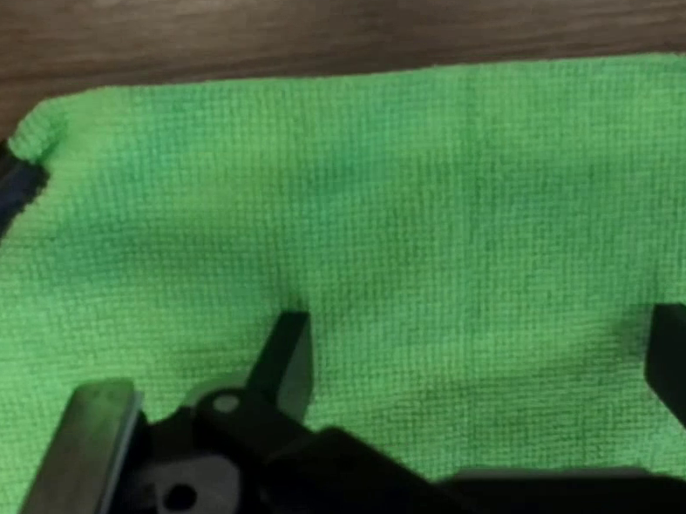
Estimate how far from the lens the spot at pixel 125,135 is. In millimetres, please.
About 147 millimeters

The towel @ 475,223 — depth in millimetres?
About 151 millimeters

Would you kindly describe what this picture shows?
It is a close view from a gripper's camera, with the dark jaws at the bottom and right edges in front of a textured cloth spread over a wooden-looking surface.

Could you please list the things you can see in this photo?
A green cloth, a brown wood-grain surface, parts of a black and grey gripper, and a dark object at the left edge.

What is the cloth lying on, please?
A brown wood-grain surface

